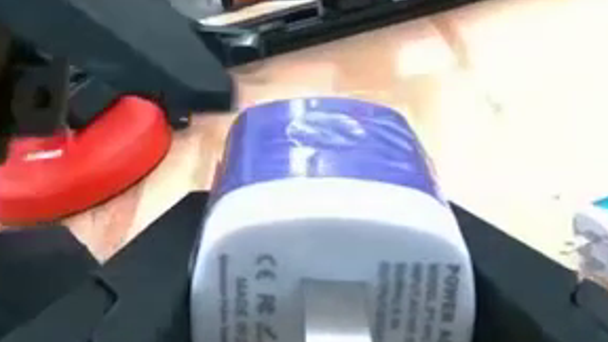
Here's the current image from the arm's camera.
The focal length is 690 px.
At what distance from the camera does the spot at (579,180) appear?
14 inches, roughly.
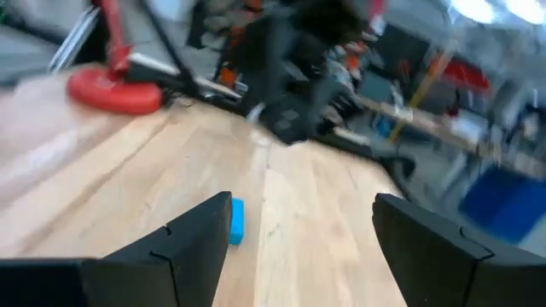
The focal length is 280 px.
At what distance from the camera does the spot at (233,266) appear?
11 inches, roughly.
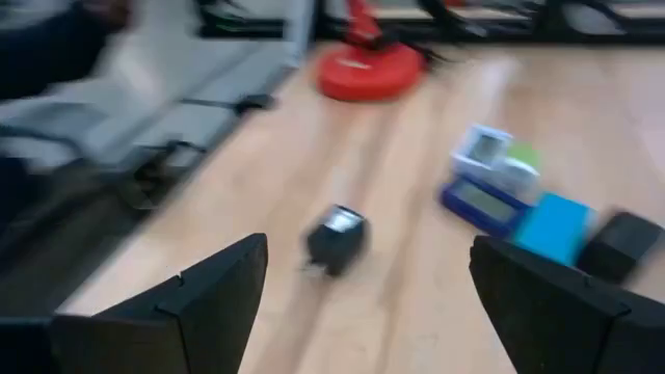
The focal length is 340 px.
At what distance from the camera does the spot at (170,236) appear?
11 inches, roughly.
